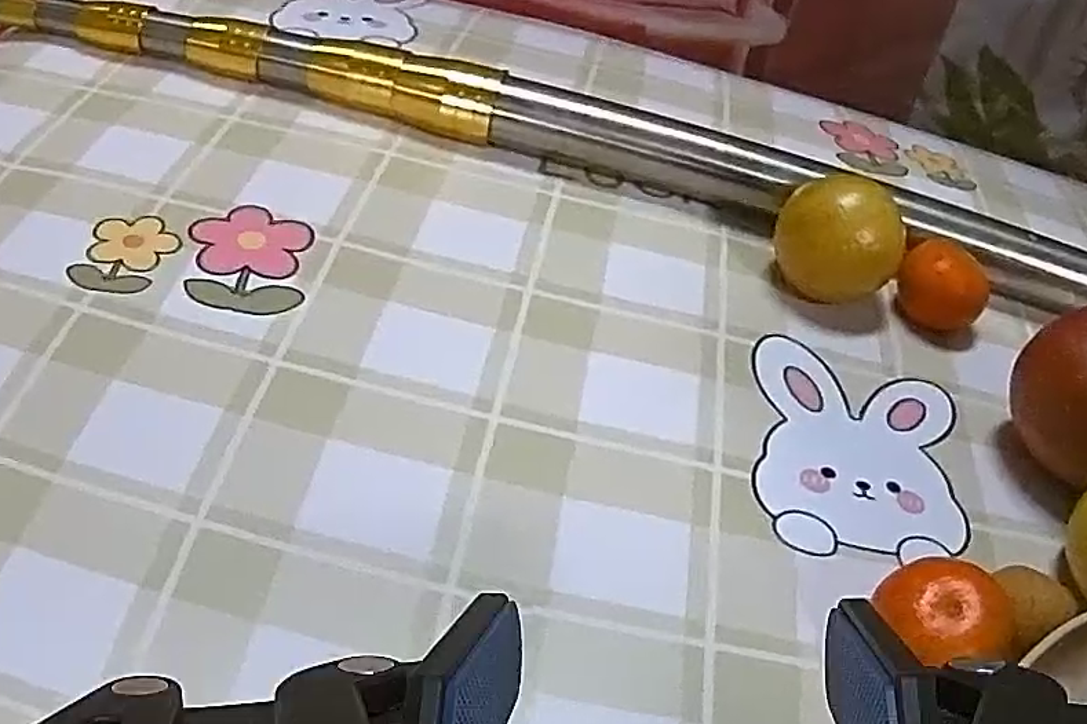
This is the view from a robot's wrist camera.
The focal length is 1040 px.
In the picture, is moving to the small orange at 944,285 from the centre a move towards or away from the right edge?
Towards.
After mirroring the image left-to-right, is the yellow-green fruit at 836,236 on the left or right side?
Left.
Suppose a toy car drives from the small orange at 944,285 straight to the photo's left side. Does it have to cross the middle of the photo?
Yes.
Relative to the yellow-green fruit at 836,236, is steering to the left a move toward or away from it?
Away from.
